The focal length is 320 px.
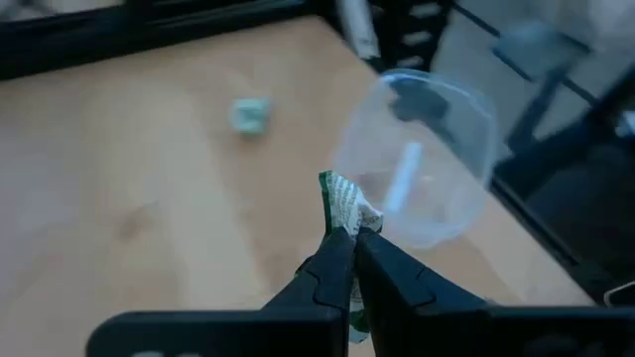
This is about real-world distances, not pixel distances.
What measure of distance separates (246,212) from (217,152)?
0.065 meters

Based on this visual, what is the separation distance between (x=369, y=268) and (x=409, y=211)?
0.512 feet

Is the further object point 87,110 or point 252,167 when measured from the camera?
point 87,110

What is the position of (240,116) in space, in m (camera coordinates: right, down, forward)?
(-0.072, -0.059, 0.289)

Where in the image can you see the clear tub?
(422, 154)

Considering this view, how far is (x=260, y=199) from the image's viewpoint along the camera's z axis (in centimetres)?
23.9

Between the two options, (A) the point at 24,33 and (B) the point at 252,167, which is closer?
(B) the point at 252,167

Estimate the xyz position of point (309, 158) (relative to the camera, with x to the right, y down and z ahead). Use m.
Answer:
(-0.009, -0.019, 0.265)

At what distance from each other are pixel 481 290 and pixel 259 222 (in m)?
0.155

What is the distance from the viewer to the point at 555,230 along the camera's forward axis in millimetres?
234

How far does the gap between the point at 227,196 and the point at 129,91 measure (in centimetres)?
16.4

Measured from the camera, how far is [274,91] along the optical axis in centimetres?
31.4

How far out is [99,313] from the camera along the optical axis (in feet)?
0.615

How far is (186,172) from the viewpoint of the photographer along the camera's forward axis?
9.91 inches

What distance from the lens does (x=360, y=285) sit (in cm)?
9.6

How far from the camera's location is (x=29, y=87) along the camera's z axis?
11.96 inches

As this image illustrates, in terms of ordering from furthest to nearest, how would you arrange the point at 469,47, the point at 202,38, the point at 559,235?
the point at 469,47, the point at 202,38, the point at 559,235

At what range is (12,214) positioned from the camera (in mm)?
224
